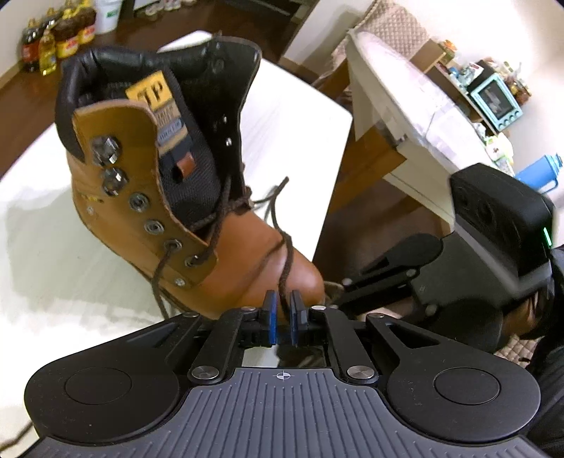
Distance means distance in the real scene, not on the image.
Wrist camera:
Going straight from the spot at pixel (258,8) to the spot at pixel (469,88) covers 236 centimeters.
The camera is separated from the spot at pixel (466,56) by 115 centimeters.
The spot at pixel (236,115) lies at roughly 16 centimeters from the camera.
In this photo, of the spot at pixel (195,321) and the spot at pixel (194,197), the one closer to the camera is the spot at pixel (195,321).
From where the picture was taken, the spot at pixel (96,64) is about 12 centimeters away.
